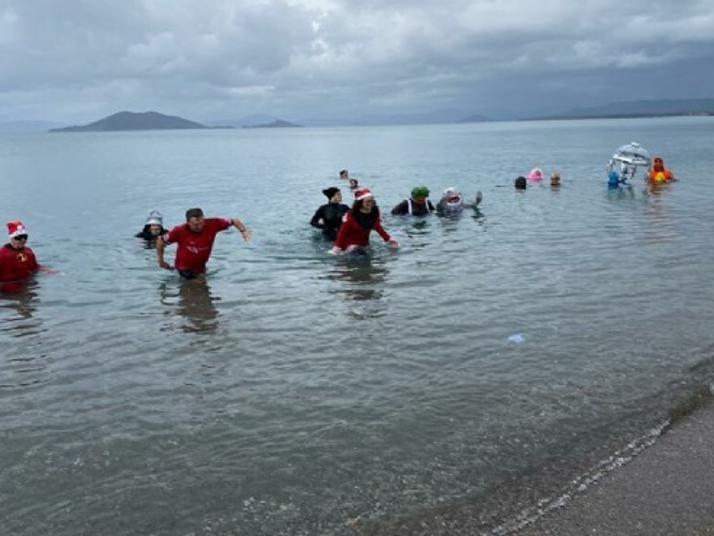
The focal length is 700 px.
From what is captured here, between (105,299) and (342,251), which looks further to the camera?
(342,251)

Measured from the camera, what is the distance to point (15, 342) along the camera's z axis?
35.0ft

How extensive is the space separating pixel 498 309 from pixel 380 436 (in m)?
5.18

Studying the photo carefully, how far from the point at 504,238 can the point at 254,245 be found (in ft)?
22.8

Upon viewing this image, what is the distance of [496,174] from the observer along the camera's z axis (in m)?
47.7

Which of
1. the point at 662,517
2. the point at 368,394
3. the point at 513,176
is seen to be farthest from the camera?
the point at 513,176

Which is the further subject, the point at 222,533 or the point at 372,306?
the point at 372,306

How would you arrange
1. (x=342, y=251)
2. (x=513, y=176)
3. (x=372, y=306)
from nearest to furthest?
(x=372, y=306) < (x=342, y=251) < (x=513, y=176)

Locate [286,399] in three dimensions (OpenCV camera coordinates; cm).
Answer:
(-81, 149, 796)

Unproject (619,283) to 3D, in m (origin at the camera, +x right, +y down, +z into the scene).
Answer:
(4.94, 0.29, 13.22)

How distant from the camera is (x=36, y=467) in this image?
21.2 ft

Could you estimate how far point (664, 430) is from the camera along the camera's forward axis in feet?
22.4

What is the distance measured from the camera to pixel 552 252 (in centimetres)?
1684

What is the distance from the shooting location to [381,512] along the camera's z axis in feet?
18.4

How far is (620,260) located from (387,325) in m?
7.22

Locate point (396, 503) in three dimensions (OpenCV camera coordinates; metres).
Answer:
(0.32, 1.92, 5.71)

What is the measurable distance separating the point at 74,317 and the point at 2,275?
3.69m

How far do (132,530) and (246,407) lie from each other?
95.7 inches

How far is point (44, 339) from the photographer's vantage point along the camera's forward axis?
423 inches

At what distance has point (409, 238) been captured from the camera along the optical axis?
19.4 metres

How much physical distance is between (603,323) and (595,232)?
32.9 ft

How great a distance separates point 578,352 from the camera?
30.2 feet
